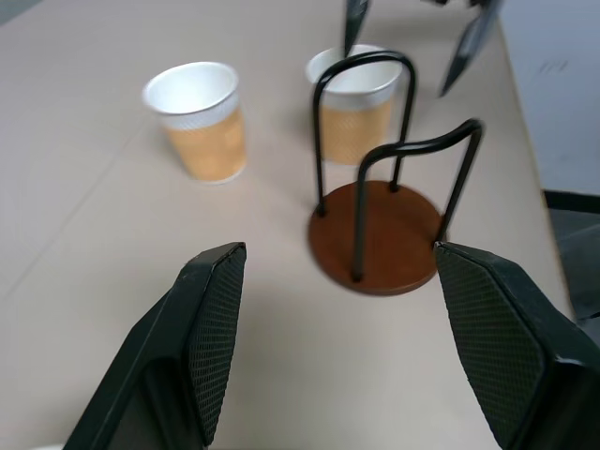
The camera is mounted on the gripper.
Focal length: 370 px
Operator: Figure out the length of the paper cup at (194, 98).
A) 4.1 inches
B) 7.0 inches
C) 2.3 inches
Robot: A
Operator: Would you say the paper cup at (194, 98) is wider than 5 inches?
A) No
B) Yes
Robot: A
